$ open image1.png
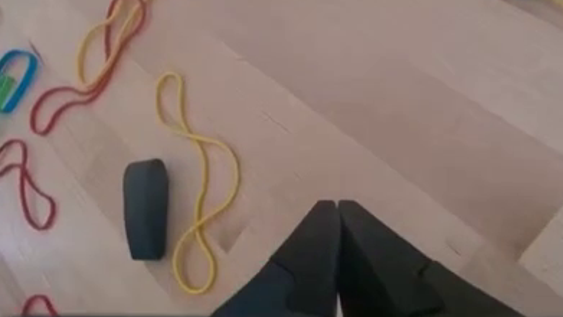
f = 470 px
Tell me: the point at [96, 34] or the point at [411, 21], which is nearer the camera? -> the point at [411, 21]
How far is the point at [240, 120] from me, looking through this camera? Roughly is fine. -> 28 cm
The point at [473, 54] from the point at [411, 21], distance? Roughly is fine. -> 4 cm
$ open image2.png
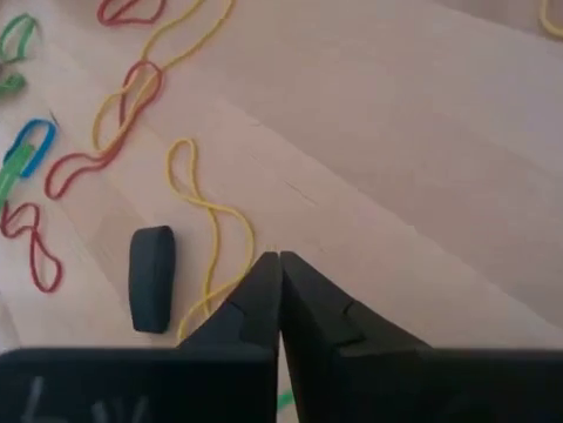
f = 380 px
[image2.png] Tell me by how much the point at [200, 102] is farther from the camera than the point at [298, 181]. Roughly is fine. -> 4 cm
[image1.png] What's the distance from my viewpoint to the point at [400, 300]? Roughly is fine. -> 7 cm
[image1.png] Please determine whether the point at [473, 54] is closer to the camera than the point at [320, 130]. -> yes
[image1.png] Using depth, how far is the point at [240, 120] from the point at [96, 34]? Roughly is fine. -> 15 cm
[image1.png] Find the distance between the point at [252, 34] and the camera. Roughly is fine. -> 28 cm
